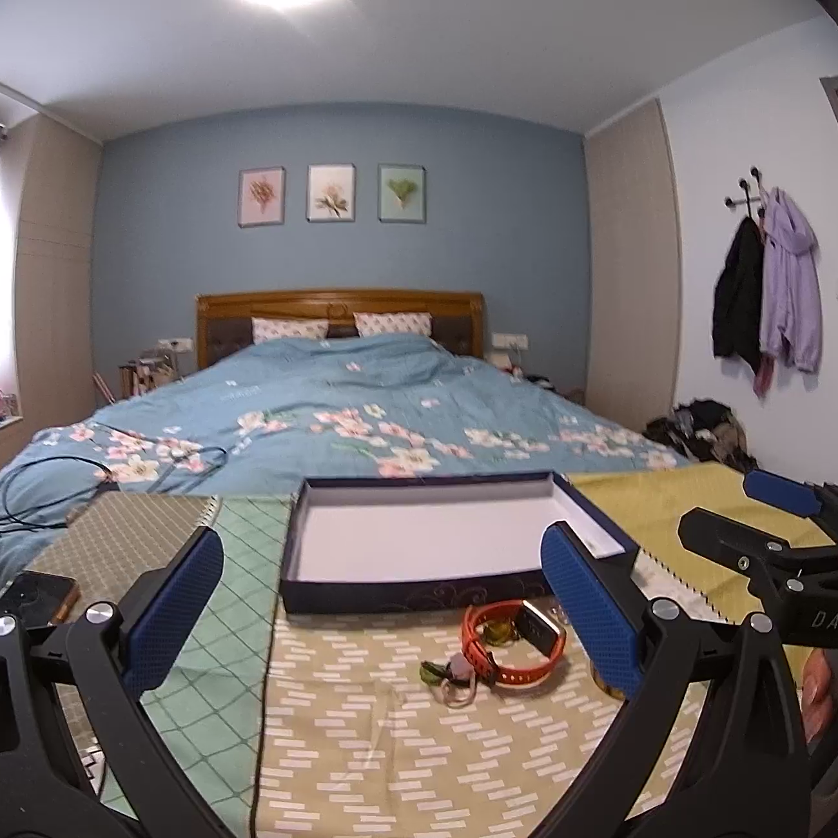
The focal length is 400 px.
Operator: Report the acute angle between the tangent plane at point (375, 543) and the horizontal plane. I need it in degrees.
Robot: 1 degree
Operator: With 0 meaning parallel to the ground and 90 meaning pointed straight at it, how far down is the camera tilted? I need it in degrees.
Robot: 15 degrees
